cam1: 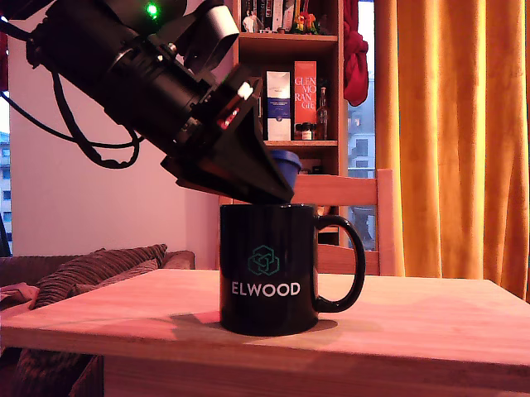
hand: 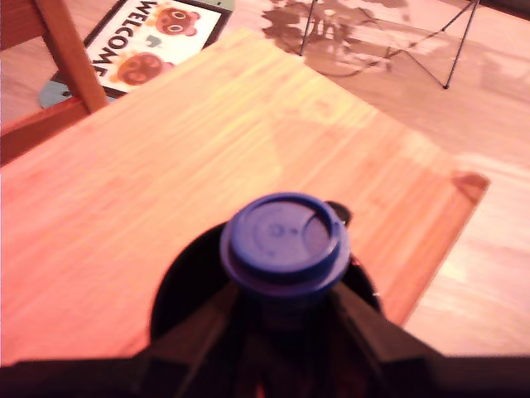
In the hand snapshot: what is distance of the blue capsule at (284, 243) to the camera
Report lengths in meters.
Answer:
0.096 m
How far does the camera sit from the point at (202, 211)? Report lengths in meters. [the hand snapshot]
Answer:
0.256 m
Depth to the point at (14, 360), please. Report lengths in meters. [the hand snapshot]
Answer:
0.196 m
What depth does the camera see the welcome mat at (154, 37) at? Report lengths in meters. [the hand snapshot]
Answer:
1.424 m
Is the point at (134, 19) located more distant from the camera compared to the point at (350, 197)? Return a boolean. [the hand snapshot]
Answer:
true
